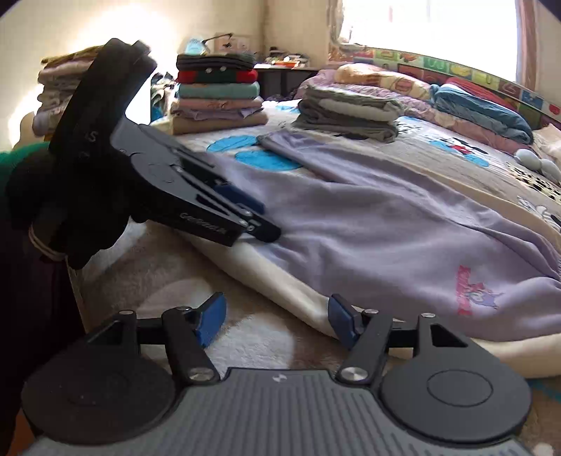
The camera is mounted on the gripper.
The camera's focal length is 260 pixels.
Query: Checking: how far is the spot at (112,115) from my camera right now? In centimetres, please. Round it.
Result: around 10 centimetres
Query: Checking: how far is the spot at (360,431) from my camera right now? In centimetres, please. Round it.
Result: around 4 centimetres
Query: Checking: how far is the spot at (295,126) from my camera right now? In centimetres, please. Round it.
Result: around 60 centimetres
Query: Checking: how far is the spot at (257,293) from my camera right now? In centimetres, please. Round it.
Result: around 18 centimetres
Query: Checking: how far is the spot at (78,260) from my camera right now? In centimetres, please. Round it.
Result: around 14 centimetres
Query: Checking: how far is the spot at (500,273) from my camera right now? In centimetres, please. Round it.
Result: around 16 centimetres
